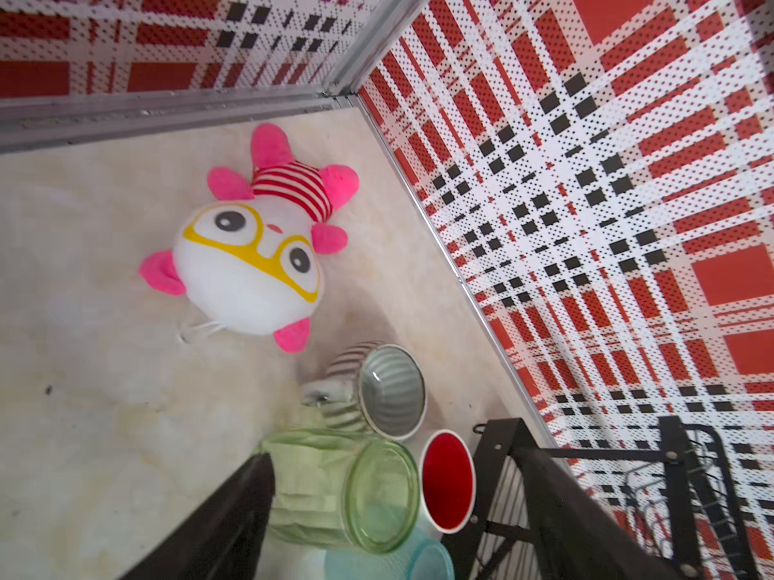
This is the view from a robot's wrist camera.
How far away along the pointing direction is the black dish rack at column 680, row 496 from the gripper fingertips? Report lengths in metres. Leave out the unit.
Answer: 0.108
What's the sideways correction so the jaws line up with the black dish rack? Report lengths in metres.
Answer: 0.240 right
To get the black dish rack straight ahead of the gripper, up or down in its camera view?
Answer: down
